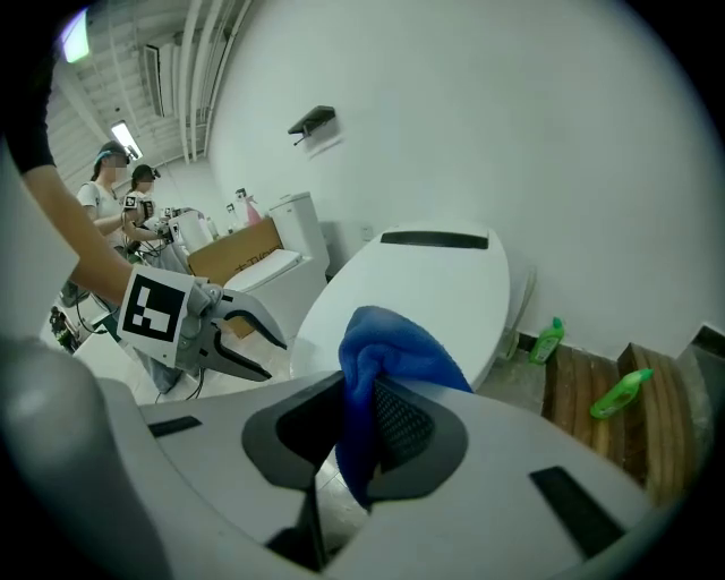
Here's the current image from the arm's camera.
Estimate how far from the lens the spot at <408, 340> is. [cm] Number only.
9.5
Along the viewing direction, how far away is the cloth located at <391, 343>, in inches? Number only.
3.8
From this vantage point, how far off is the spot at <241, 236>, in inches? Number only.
36.6
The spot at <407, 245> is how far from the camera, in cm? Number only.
46.5
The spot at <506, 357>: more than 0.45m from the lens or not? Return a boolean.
true
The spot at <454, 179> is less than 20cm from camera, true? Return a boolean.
false
